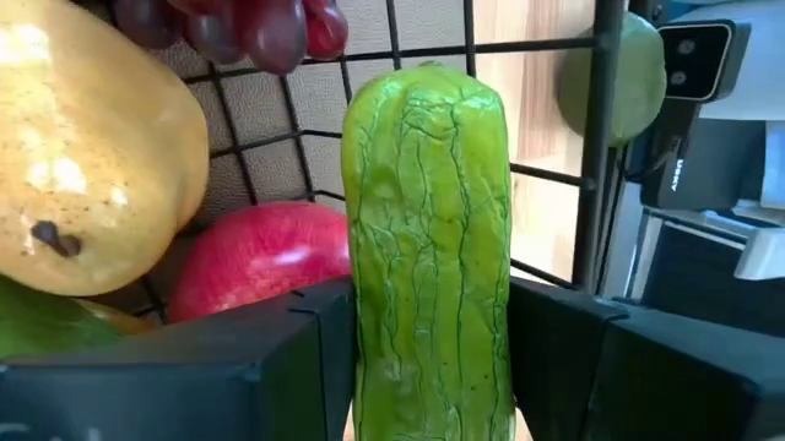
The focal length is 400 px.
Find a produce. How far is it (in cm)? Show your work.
Pixel: (423, 159)
Endpoints: (351, 253), (509, 251)
Size in the image = sqrt((509 - 351)^2 + (253 - 251)^2) = 158 px
Physical size ≈ 3.4 cm
Depth = focal length * physical size / size in the image = 400 * 3.4 / 158 = 8.6 cm
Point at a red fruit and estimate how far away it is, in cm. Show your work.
Pixel: (271, 30)
Endpoints: (237, 37), (306, 37)
Size in the image = 306 - 237 = 69 px
Physical size ≈ 1.7 cm
Depth = focal length * physical size / size in the image = 400 * 1.7 / 69 = 9.9 cm
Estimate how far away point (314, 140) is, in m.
0.180
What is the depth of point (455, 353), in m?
0.086
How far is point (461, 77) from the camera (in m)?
0.085
